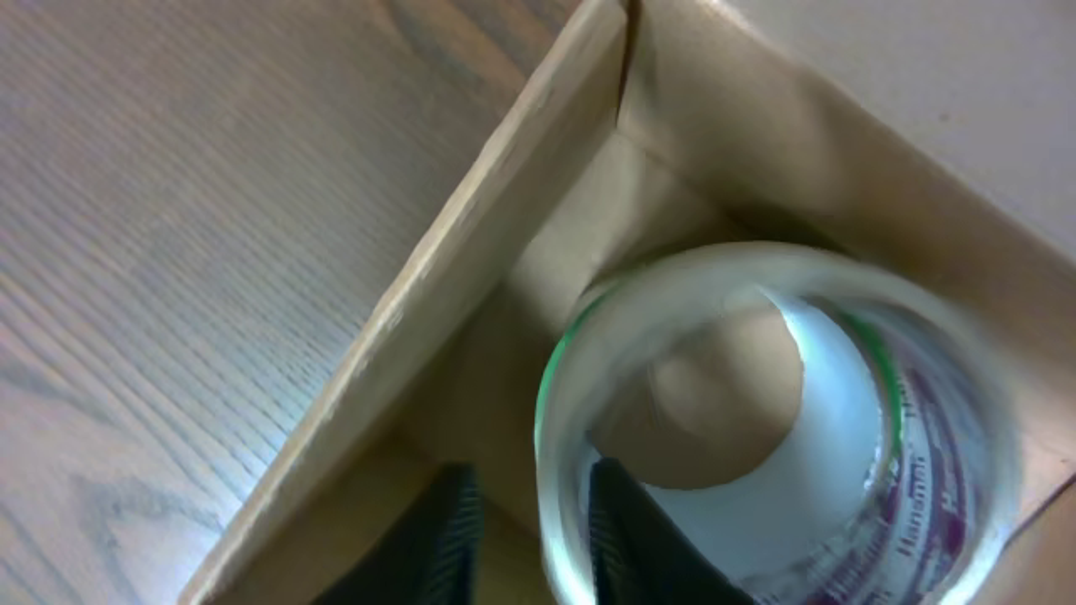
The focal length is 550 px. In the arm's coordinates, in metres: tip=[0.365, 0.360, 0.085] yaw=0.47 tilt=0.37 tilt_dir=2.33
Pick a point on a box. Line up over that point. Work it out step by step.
Box: pixel (626, 195)
Going straight down, the gripper lands at: (545, 449)
Gap right in the picture: about 0.021 m
Gap up in the picture: about 0.062 m
Picture right, in the arm's axes = (cos(yaw), sin(yaw)) = (cos(0.47), sin(0.47)) = (0.892, 0.453)
Picture up, in the arm's axes = (-sin(yaw), cos(yaw)) = (-0.453, 0.892)
Move = gap right * picture right + gap up * picture up = 0.021 * (0.892, 0.453) + 0.062 * (-0.453, 0.892) = (-0.009, 0.065) m
Target = tip + move = (0.365, 0.360) + (-0.009, 0.065) = (0.356, 0.425) m
Length of the move = sqrt((-0.009)^2 + 0.065^2) = 0.066 m
Lined up to begin with (within 0.02 m)? 0.066 >= 0.02, so no
